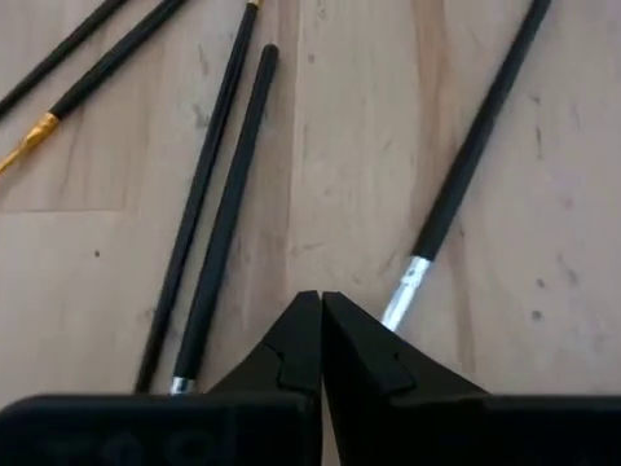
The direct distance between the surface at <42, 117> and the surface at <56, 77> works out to 1.9 centimetres.
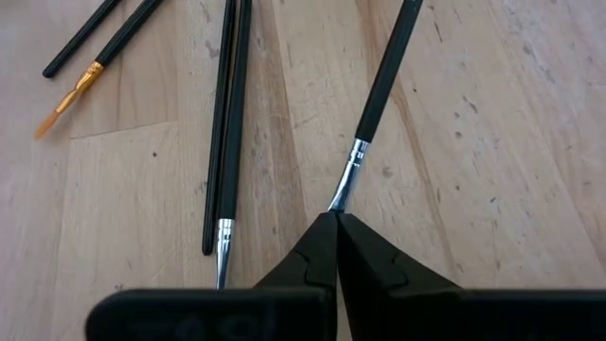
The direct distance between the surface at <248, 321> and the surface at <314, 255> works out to 3.8 centimetres.
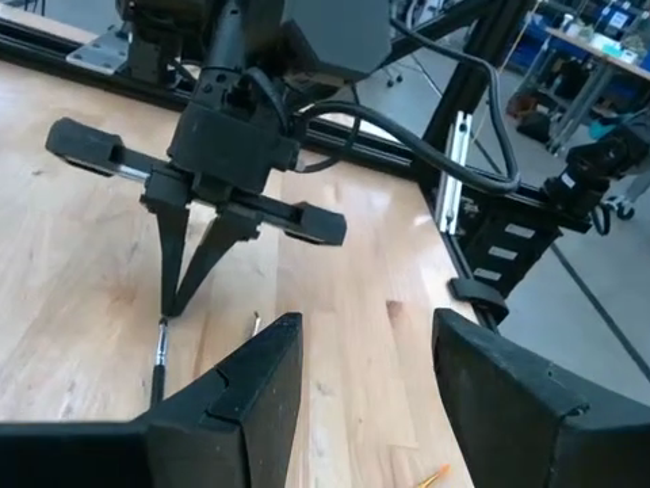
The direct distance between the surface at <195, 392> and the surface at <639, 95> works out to 444.7 centimetres.
